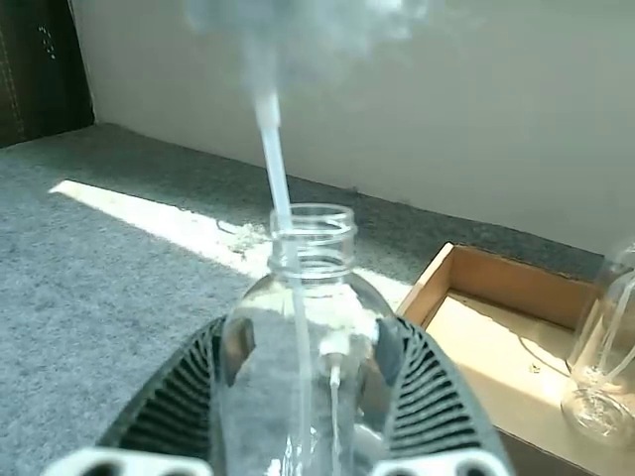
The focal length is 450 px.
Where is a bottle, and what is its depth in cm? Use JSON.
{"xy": [312, 354], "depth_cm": 10.2}
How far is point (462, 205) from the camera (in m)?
0.472
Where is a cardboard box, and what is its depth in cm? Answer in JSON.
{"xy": [501, 314], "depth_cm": 34.0}
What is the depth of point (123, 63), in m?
0.633
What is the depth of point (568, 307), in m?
0.324
